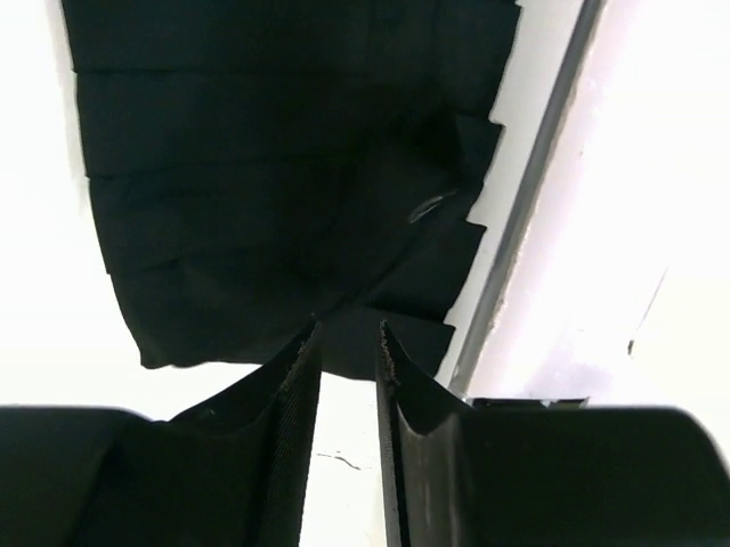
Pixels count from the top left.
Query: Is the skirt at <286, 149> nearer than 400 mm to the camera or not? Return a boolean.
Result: true
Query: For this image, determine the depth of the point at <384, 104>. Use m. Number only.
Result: 0.242
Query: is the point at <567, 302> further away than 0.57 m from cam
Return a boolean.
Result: false
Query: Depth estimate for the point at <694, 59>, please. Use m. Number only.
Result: 0.295
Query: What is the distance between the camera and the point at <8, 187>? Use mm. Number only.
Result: 211
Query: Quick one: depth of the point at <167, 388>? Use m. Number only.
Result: 0.271
